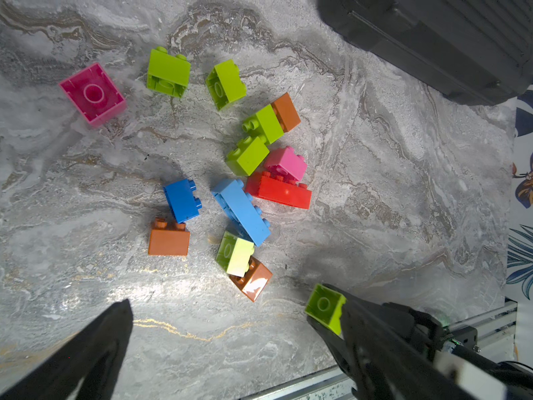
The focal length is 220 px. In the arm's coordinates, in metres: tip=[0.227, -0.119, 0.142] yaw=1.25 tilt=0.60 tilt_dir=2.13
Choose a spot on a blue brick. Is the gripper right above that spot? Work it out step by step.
Blue brick: at (186, 206)
Going straight down, the gripper lands at: (186, 250)
Offset right in the picture ≈ 0.000 m
Offset up in the picture ≈ 0.036 m
Picture right, in the arm's axes = (cos(yaw), sin(yaw)) = (cos(1.25), sin(1.25)) = (0.315, 0.949)
Picture up, in the arm's axes = (-sin(yaw), cos(yaw)) = (-0.949, 0.315)
Move = offset right × picture right + offset up × picture up = 0.000 × (0.315, 0.949) + 0.036 × (-0.949, 0.315) = (-0.034, 0.011) m
Target = tip + move = (0.227, -0.119) + (-0.034, 0.011) = (0.193, -0.108) m
Length of the move = √((-0.034)² + 0.011²) = 0.036 m
Lined up (within 0.02 m)? 0.036 ≥ 0.02, so no
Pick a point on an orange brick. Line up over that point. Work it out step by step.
Orange brick: at (170, 235)
Going straight down, the gripper lands at: (186, 250)
Offset right in the picture ≈ -0.013 m
Offset up in the picture ≈ 0.014 m
Picture right, in the arm's axes = (cos(yaw), sin(yaw)) = (cos(1.25), sin(1.25)) = (0.315, 0.949)
Picture up, in the arm's axes = (-sin(yaw), cos(yaw)) = (-0.949, 0.315)
Move = offset right × picture right + offset up × picture up = -0.013 × (0.315, 0.949) + 0.014 × (-0.949, 0.315) = (-0.017, -0.008) m
Target = tip + move = (0.227, -0.119) + (-0.017, -0.008) = (0.210, -0.127) m
Length of the move = √((-0.017)² + (-0.008)²) = 0.019 m
Lined up to begin with (within 0.02 m)? 0.019 < 0.02, so yes
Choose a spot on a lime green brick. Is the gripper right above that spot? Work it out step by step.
Lime green brick: at (168, 70)
Going straight down, the gripper lands at: (186, 250)
Offset right in the picture ≈ -0.014 m
Offset up in the picture ≈ 0.139 m
Picture right, in the arm's axes = (cos(yaw), sin(yaw)) = (cos(1.25), sin(1.25)) = (0.315, 0.949)
Picture up, in the arm's axes = (-sin(yaw), cos(yaw)) = (-0.949, 0.315)
Move = offset right × picture right + offset up × picture up = -0.014 × (0.315, 0.949) + 0.139 × (-0.949, 0.315) = (-0.136, 0.030) m
Target = tip + move = (0.227, -0.119) + (-0.136, 0.030) = (0.091, -0.089) m
Length of the move = √((-0.136)² + 0.030²) = 0.139 m
Lined up (within 0.02 m)? 0.139 ≥ 0.02, so no
